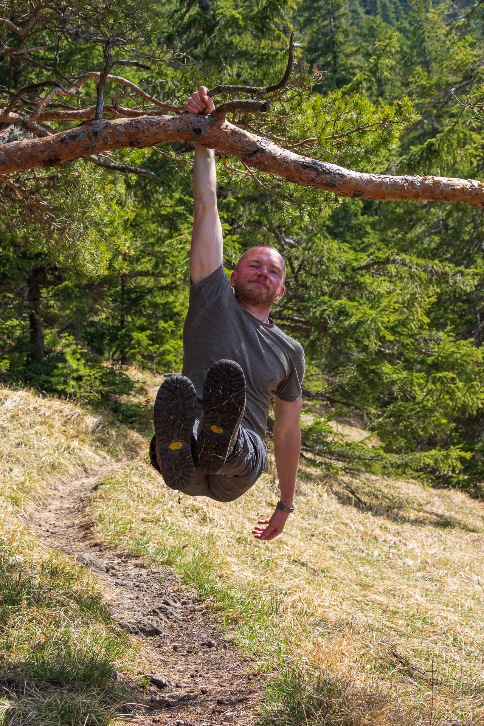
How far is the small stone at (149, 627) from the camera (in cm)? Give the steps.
Edges: (139, 620), (160, 635)
True size ≈ 17.6 cm
Apparent size = √((160 - 139)² + (635 - 620)²) = 26 px
Focal length ≈ 520 px
Depth = focal length · true size / apparent size = 520 · 17.6 / 26 = 352.0 cm
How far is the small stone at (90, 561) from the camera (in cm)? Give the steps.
Edges: (75, 558), (105, 569)
True size ≈ 25.4 cm
Apparent size = √((105 - 75)² + (569 - 558)²) = 32 px
Depth = focal length · true size / apparent size = 520 · 25.4 / 32 = 412.8 cm
